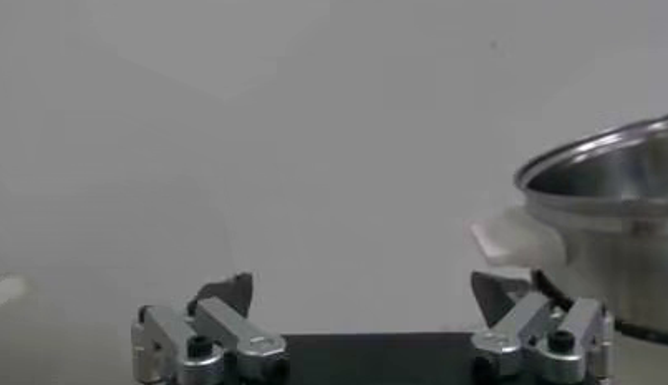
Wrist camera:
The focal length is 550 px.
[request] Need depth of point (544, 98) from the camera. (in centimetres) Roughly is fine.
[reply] I'd estimate 63 cm.
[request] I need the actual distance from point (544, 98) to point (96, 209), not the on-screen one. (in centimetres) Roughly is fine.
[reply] It's about 56 cm.
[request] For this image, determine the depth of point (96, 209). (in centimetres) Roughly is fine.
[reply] Somewhere near 68 cm.
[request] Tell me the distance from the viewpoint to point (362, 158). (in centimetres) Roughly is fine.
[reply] About 66 cm from the camera.
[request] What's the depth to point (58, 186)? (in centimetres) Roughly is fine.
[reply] The depth is 67 cm.
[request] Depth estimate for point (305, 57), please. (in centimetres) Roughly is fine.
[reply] Depth: 64 cm.
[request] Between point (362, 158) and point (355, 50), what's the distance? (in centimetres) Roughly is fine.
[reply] That's roughly 13 cm.
